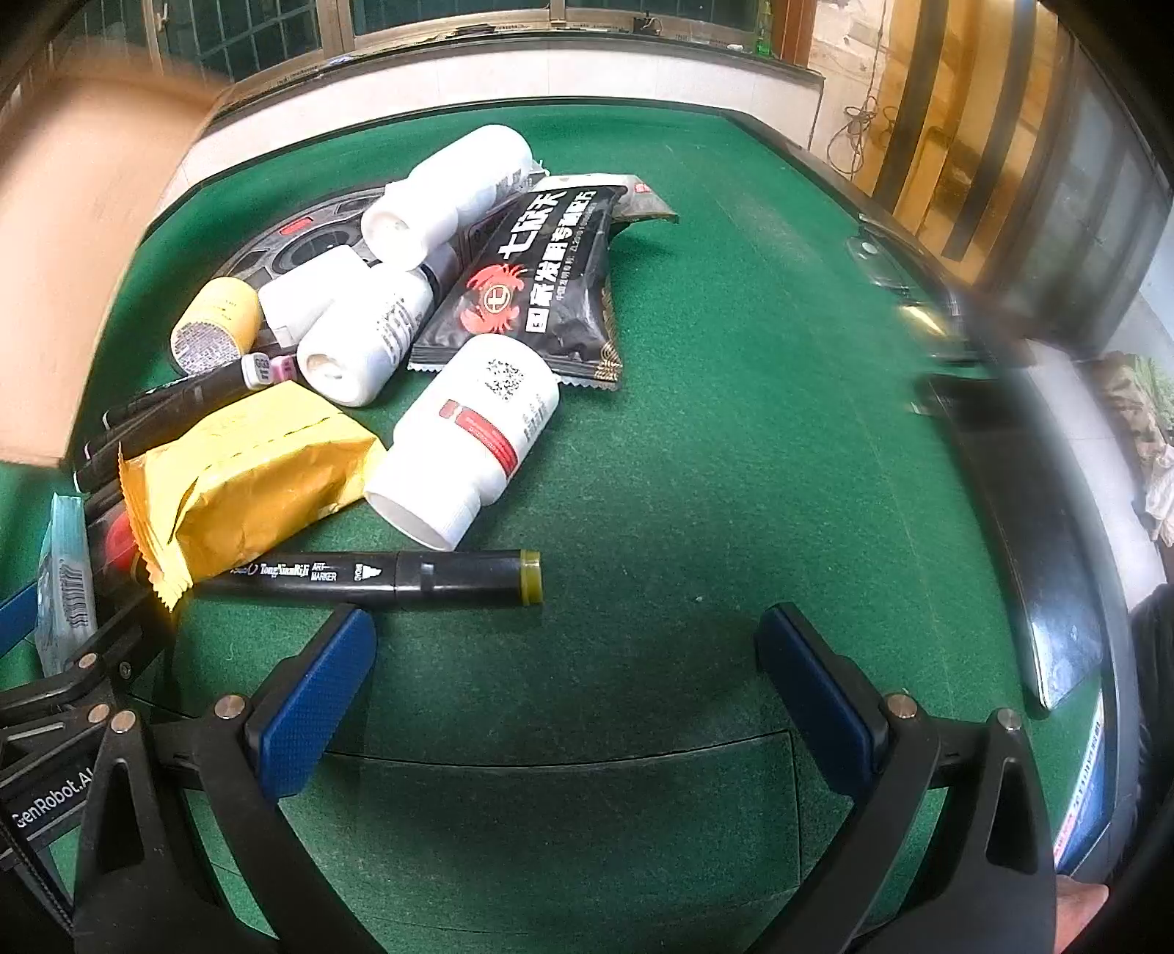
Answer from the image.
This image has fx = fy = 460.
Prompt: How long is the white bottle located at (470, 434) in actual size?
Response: 6.4 cm.

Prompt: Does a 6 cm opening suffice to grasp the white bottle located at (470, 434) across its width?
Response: Yes.

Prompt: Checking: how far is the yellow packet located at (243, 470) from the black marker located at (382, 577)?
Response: 4.9 cm.

